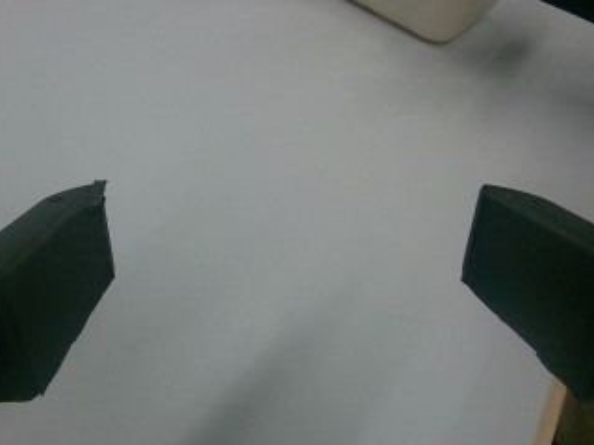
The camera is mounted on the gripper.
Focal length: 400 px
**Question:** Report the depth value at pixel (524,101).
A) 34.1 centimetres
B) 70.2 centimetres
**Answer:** A)

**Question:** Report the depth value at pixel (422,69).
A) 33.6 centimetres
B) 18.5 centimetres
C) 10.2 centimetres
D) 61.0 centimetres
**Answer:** A)

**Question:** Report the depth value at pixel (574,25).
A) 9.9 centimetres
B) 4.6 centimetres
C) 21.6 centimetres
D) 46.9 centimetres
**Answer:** D)

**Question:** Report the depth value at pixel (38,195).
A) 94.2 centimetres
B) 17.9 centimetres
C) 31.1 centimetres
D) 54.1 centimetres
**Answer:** B)

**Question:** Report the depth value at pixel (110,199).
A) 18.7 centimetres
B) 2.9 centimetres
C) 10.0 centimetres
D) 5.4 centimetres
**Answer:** A)

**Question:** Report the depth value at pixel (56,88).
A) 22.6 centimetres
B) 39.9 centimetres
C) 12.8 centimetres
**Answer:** A)

